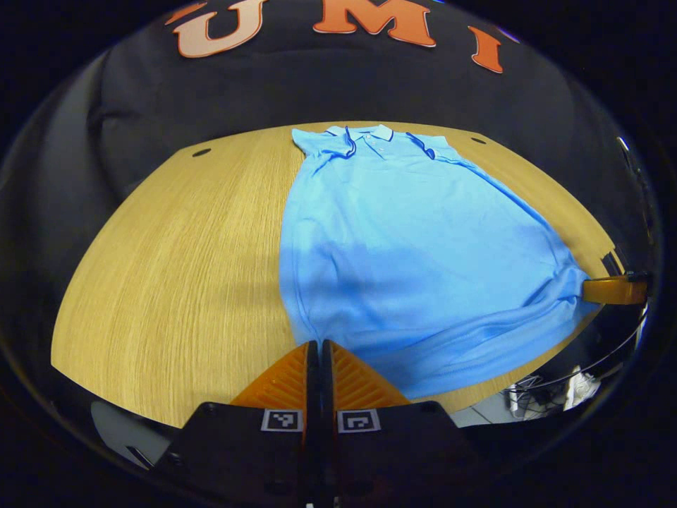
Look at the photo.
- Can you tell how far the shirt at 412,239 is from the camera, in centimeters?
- 22.6 centimeters, roughly.
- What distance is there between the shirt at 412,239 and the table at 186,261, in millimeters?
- Just about 248 millimeters.
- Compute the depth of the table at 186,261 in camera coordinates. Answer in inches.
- 8.3 inches or so.
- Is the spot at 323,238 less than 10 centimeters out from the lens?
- No
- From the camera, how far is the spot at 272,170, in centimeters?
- Looks like 35.0 centimeters.
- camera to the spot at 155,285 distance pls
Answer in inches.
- I'd estimate 7.3 inches.
